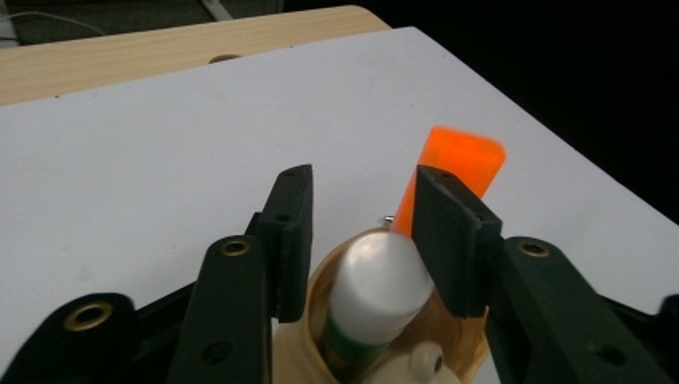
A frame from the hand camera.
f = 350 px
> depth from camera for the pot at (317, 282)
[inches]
Somewhere near 4.2 in.
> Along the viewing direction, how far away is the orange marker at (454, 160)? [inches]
The camera is 3.8 in from the orange marker at (454, 160).
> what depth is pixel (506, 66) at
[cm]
70.5 cm, roughly.
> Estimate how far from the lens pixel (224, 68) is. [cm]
Around 30.3 cm.
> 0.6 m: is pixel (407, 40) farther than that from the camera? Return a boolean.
false
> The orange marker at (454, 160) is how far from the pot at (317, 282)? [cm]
5.4 cm
